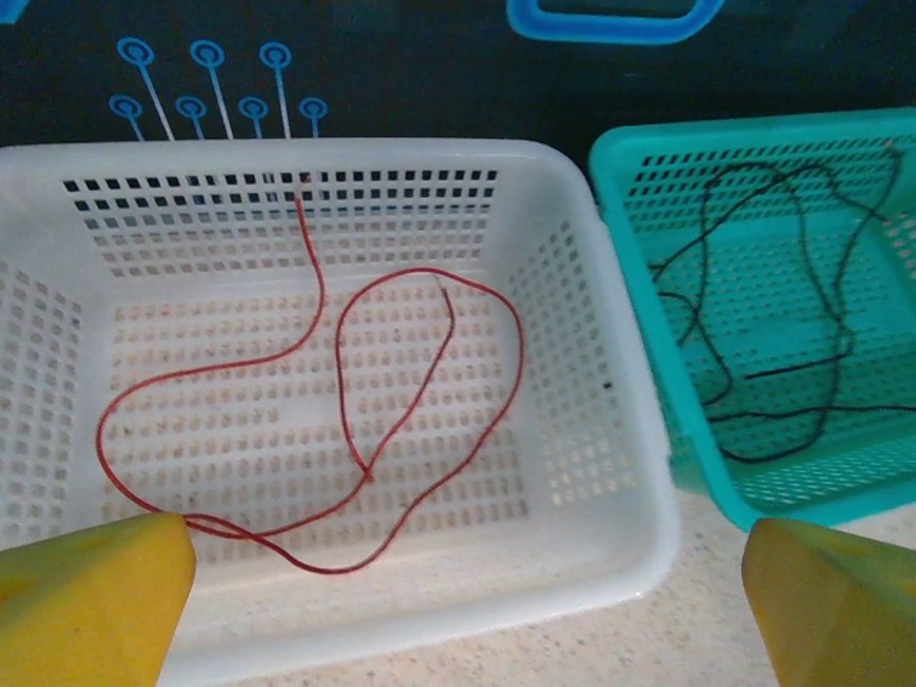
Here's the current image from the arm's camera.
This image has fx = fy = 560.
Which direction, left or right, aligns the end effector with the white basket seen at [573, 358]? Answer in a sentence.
From the hand's current position, the white basket seen at [573, 358] is to the right.
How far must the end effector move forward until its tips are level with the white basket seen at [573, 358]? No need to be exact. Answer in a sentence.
For the fingertips to be even with the white basket seen at [573, 358], the arm must advance 23 cm.
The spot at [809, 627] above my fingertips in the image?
No.
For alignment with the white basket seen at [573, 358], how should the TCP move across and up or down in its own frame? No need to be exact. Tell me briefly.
You'd move 6 cm right and 9 cm down.
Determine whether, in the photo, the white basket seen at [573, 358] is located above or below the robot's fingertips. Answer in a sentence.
In the photo, the white basket seen at [573, 358] is above the robot's fingertips.
